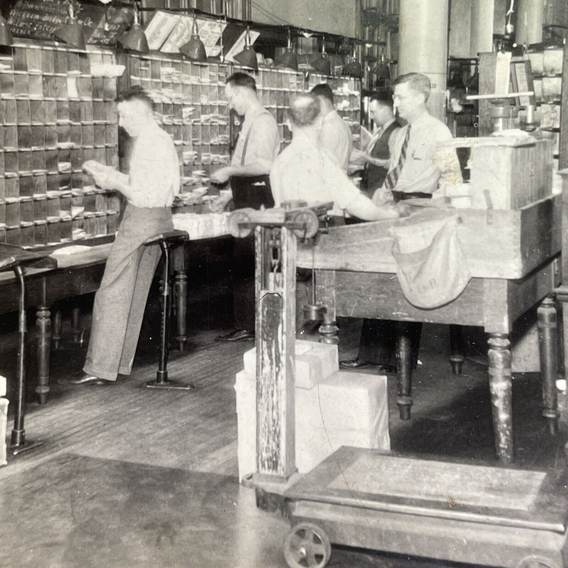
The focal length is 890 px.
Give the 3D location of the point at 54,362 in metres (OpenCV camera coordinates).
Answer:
(-1.48, 0.51, 5.72)

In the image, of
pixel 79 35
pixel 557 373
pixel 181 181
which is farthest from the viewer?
pixel 181 181

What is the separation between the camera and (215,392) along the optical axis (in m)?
4.92

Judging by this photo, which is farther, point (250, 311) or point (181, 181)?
point (181, 181)

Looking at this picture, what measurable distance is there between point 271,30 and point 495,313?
7.56 metres

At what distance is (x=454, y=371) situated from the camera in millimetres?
5277

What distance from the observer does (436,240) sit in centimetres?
336

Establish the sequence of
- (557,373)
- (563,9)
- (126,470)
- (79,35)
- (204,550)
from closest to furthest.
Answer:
1. (204,550)
2. (126,470)
3. (557,373)
4. (79,35)
5. (563,9)

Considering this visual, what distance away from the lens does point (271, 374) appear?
3053mm

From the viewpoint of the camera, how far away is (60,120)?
6.52 meters

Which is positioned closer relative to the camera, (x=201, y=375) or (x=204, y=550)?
(x=204, y=550)

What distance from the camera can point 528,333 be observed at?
4.94 m

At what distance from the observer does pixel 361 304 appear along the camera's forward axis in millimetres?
3594

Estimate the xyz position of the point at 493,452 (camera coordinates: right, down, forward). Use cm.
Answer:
(92, 74, 388)

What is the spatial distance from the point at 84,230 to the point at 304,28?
212 inches

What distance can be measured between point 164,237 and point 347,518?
2693 mm

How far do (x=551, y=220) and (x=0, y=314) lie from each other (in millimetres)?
3142

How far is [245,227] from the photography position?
3.01 m

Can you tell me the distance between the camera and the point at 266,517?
3.18m

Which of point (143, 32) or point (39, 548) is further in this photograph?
point (143, 32)

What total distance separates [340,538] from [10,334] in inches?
163

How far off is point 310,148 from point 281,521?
173 cm

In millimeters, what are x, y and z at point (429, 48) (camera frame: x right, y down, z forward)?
(1438, -2331, 8812)
